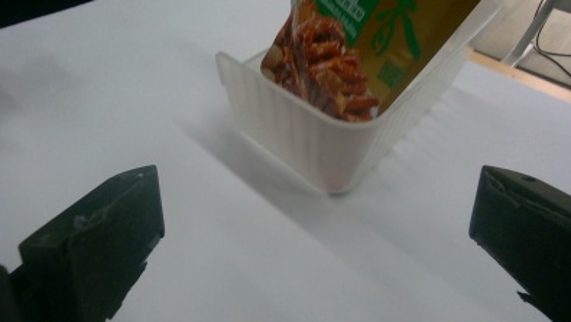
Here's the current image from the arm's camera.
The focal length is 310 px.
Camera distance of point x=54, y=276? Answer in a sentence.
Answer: Point x=54, y=276 lies at roughly 55mm from the camera.
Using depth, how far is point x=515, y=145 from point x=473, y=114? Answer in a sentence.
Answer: The real-world distance between point x=515, y=145 and point x=473, y=114 is approximately 47mm.
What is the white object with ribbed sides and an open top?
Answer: A plastic basket or bin
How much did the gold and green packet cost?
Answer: Can't tell from the photo
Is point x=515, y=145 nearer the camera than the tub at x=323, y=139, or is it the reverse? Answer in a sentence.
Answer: Looking at point x=515, y=145 and the tub at x=323, y=139, the camera sits closer to the tub at x=323, y=139.
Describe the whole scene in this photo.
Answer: A white plastic container with ribbed sides sits on a white surface, holding a gold and green packet with a picture of reddish-brown food on it. Two dark gripper fingers reach in from the left and right edges. Part of a floor and a cable can be seen in the top right corner.
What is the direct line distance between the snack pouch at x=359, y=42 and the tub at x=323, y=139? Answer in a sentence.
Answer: In the real scene, the snack pouch at x=359, y=42 and the tub at x=323, y=139 are separated by 68mm, point to point.
